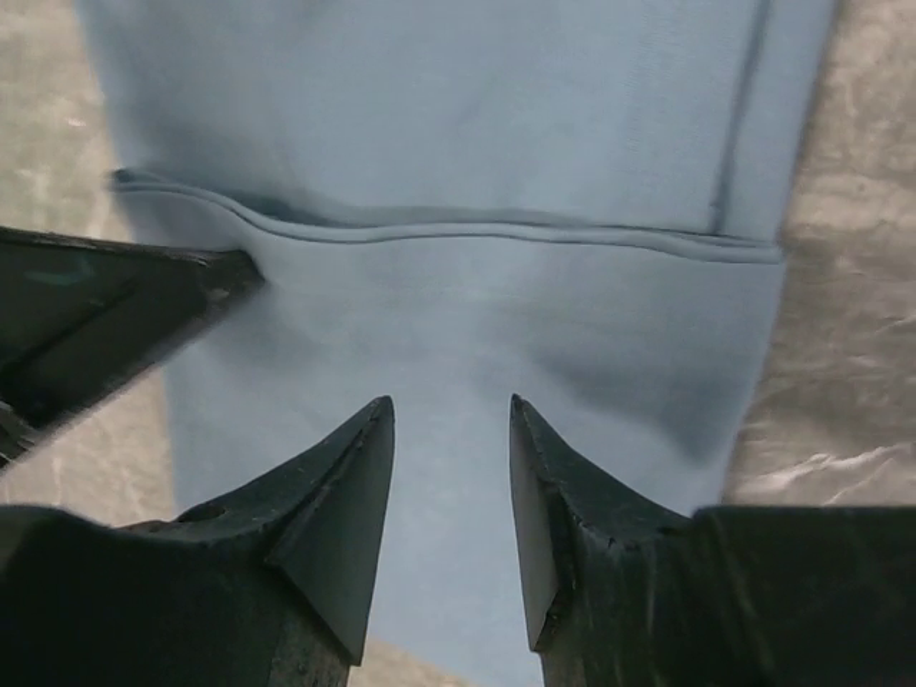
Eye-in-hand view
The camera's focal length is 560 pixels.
Lateral offset, tool tip to the grey-blue cloth @ (x=488, y=199)?

right by 1.1 cm

Compute the distance along the gripper's forward axis from the finger tips to the grey-blue cloth @ (x=488, y=199).

5.9 cm

